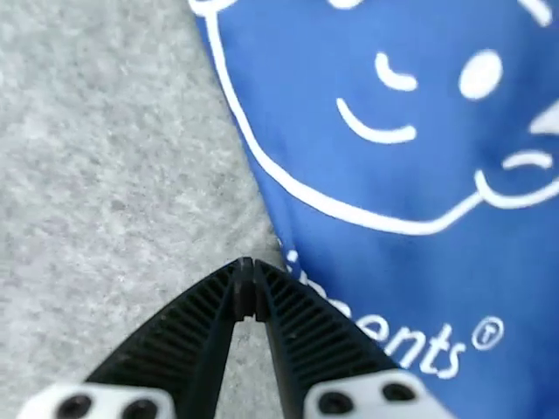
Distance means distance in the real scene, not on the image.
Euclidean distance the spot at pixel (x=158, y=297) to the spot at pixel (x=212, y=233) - 0.031m
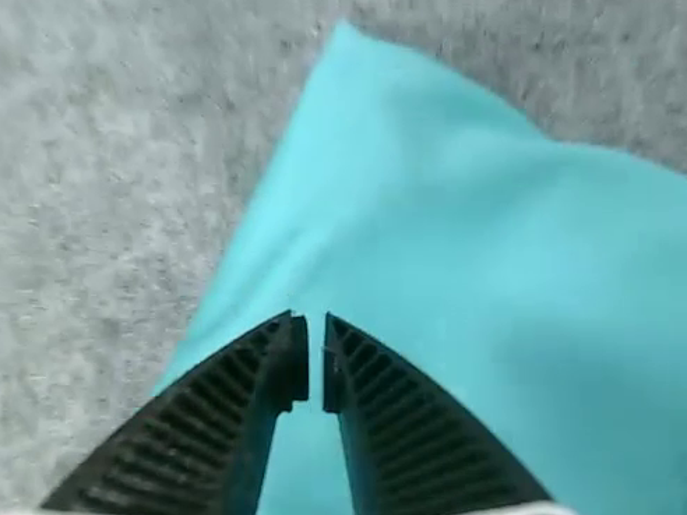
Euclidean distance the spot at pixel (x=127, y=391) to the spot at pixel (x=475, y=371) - 0.111m
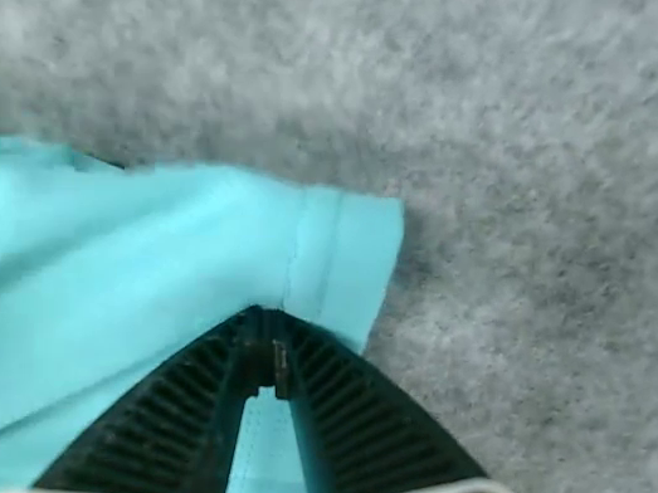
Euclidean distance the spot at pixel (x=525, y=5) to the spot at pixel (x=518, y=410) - 0.100m
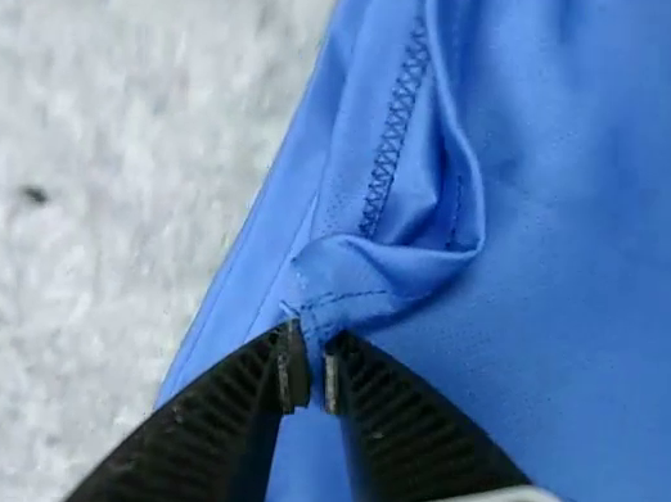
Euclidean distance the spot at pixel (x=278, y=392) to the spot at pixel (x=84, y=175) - 0.073m
